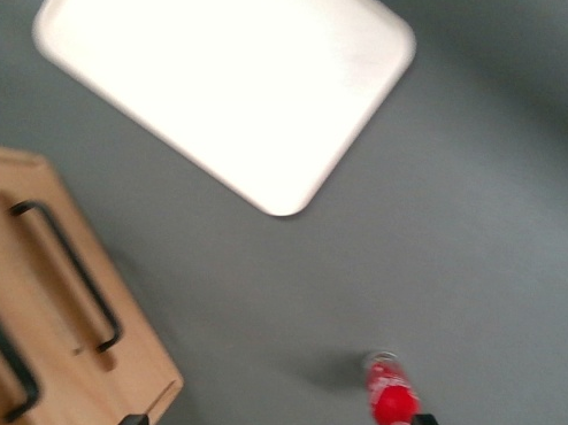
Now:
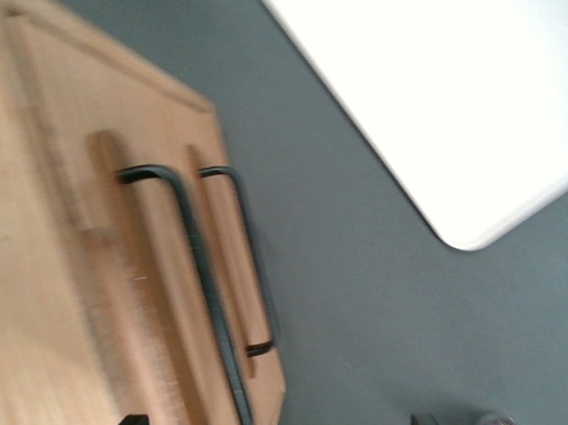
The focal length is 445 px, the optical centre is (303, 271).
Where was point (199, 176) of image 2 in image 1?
[12, 215]
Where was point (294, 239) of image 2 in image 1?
[148, 249]
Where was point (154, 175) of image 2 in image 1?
out of view
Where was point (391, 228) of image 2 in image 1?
[223, 215]
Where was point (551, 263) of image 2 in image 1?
[369, 204]
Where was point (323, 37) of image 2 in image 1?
[113, 76]
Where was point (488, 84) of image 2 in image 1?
[258, 72]
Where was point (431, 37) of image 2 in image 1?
[199, 49]
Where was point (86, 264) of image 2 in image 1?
out of view
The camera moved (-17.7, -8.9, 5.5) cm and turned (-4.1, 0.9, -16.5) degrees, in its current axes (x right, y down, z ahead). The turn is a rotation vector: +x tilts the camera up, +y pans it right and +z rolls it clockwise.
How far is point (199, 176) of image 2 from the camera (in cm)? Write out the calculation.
Match in image 1: (12, 215)
Lens distortion: small
Corrected for the turn = (12, 215) rotated by (4.1, -0.9, 16.5) degrees = (30, 98)
Parallax in x = 30 - 199 = -169 px
Pixels from centre = 30 - 303 = -273 px
Depth = (focal length × move right - pixels from centre × move ahead) / parallax = (445 × (-17.7) - (-273) × 5.5) / (-169) = (-7876.5 - (-1501.5)) / (-169) = -6375 / (-169) = 37.7 cm
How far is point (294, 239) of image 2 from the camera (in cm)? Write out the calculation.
Match in image 1: (148, 249)
Lens distortion: small
Corrected for the turn = (148, 249) rotated by (4.1, -0.9, 16.5) degrees = (156, 172)
Parallax in x = 156 - 294 = -138 px
Pixels from centre = 156 - 303 = -147 px
Depth = (focal length × move right - pixels from centre × move ahead) / parallax = (445 × (-17.7) - (-147) × 5.5) / (-138) = (-7876.5 - (-808.5)) / (-138) = -7068 / (-138) = 51.2 cm
